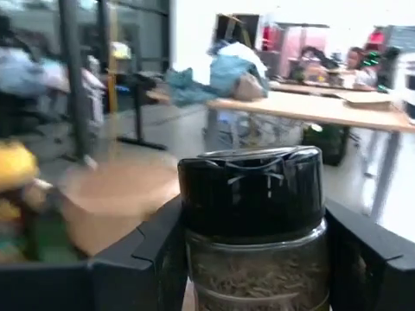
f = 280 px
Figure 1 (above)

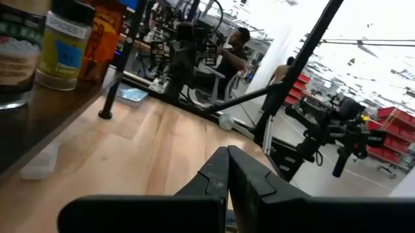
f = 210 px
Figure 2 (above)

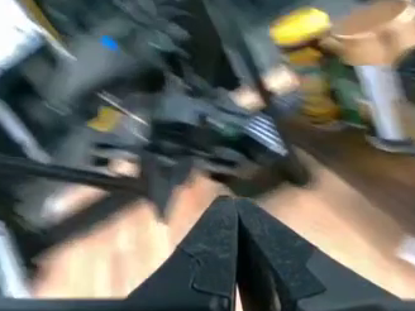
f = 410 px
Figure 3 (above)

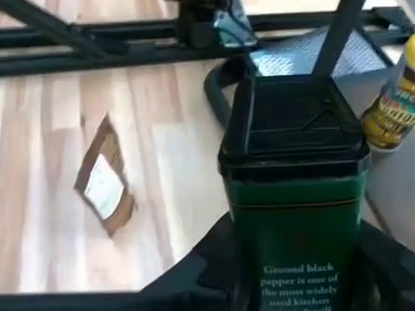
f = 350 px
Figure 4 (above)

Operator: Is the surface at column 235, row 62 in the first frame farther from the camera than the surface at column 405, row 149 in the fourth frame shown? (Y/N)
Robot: Y.
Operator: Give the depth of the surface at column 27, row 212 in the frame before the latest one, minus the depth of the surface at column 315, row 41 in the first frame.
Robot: -3.04 m.
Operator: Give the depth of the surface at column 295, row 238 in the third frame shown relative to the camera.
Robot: 0.08 m.
